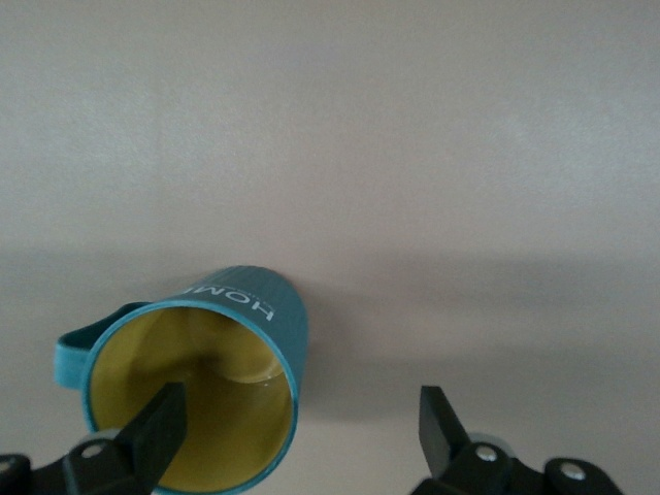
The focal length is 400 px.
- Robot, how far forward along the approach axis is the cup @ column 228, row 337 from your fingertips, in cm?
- 8.6 centimeters
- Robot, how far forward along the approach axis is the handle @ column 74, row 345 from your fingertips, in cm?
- 1.2 centimeters
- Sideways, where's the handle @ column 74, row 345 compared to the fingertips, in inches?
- 4.0 inches left
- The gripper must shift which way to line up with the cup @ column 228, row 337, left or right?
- left
